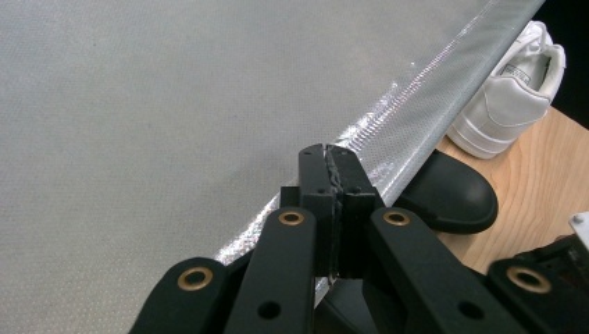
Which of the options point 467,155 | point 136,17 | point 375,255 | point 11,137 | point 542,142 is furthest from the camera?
point 542,142

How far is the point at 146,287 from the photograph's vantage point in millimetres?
90

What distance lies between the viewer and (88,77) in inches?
5.48

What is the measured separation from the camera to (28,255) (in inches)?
3.47

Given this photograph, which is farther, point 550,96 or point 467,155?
point 467,155

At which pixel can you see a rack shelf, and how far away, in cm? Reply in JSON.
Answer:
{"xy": [152, 110], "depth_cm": 13.9}

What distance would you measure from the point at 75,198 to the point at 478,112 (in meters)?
0.383

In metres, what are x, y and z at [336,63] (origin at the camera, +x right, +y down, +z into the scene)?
(0.023, -0.057, 0.166)

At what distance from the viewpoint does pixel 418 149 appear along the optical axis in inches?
4.74

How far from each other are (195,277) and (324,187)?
1.61 inches

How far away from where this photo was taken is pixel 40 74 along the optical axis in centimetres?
13.5

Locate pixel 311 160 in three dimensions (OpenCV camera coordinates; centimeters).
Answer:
(0.6, -0.2, 9.9)

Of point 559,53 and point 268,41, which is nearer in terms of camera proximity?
point 268,41

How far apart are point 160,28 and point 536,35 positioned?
45.0 cm

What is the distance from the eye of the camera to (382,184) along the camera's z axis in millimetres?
102

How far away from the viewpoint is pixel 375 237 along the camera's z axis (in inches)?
2.78

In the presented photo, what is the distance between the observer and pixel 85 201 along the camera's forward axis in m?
0.098

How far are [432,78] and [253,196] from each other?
11.7 cm
